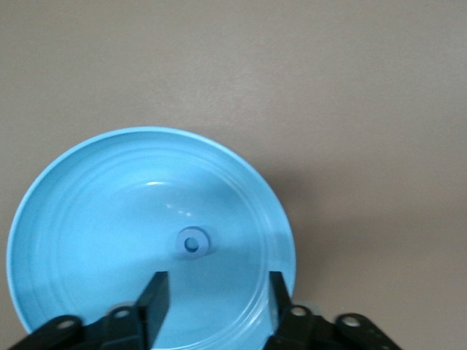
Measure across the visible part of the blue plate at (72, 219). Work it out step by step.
Actual span ~ 19.0 cm
Edges: (14, 218), (295, 257)
Apparent span = sqrt((295 - 14)**2 + (257 - 218)**2) = 284 px
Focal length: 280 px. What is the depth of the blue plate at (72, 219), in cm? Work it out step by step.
Depth = focal length * actual span / apparent span = 280 * 19.0 / 284 = 18.7 cm
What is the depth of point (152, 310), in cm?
12.8
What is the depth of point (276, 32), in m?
0.204
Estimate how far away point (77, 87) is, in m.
0.200
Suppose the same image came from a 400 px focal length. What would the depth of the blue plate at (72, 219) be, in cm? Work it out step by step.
Depth = focal length * actual span / apparent span = 400 * 19.0 / 284 = 26.8 cm
